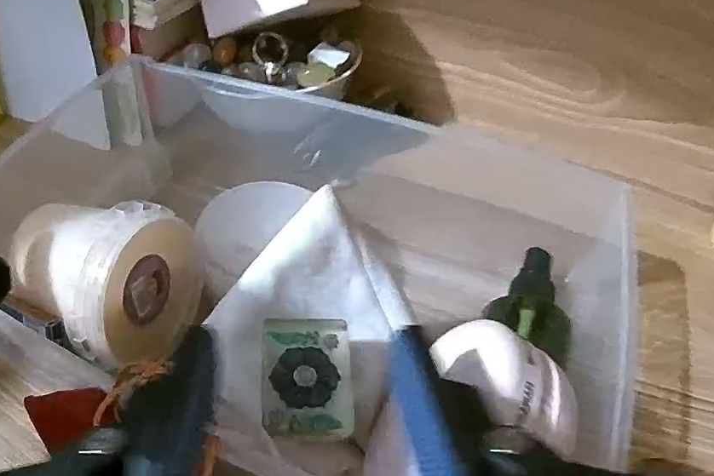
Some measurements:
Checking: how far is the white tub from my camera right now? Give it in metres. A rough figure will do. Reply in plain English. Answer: The depth is 0.17 m.
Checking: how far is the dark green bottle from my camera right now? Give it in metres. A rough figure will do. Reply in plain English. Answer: The depth is 0.20 m.
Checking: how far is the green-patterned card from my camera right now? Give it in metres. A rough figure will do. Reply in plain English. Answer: The depth is 0.14 m.
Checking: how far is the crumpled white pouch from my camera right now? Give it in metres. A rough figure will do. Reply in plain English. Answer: The depth is 0.16 m.
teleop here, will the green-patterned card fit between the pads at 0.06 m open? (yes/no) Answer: yes
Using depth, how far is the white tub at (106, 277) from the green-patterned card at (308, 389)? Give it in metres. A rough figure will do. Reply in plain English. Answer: It's about 0.08 m.
